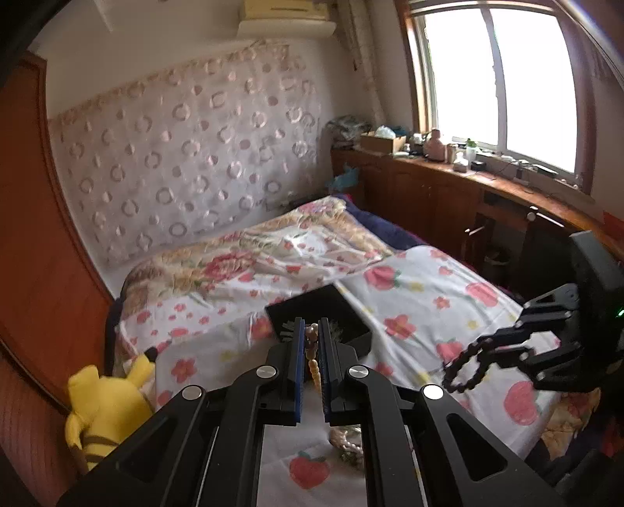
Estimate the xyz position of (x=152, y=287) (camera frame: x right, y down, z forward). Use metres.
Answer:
(-0.773, 0.106, 0.982)

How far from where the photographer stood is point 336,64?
5.745 feet

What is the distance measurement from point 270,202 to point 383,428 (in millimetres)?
2263

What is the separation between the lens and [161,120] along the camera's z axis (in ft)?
4.406

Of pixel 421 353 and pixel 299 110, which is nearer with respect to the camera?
pixel 421 353

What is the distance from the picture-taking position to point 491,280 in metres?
1.247

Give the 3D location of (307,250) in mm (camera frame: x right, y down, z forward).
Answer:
(-18, -69, 1150)

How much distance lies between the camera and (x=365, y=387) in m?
0.069

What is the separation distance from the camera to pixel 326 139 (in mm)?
2119

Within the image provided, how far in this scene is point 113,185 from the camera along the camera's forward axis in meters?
1.355

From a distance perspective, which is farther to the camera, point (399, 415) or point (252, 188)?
point (252, 188)

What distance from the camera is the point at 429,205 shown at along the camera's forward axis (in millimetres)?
1494

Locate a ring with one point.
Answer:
(464, 371)

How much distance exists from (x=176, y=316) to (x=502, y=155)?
7.152 feet

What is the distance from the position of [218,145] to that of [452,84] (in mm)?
2011

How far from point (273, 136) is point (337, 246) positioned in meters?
1.373

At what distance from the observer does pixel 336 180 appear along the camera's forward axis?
188.8 cm

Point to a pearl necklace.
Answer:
(313, 365)

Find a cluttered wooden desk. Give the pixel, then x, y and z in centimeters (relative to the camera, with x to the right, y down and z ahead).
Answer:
[449,176], at (86.3, -56.1, 125.5)

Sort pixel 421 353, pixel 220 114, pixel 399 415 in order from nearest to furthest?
pixel 399 415 → pixel 421 353 → pixel 220 114
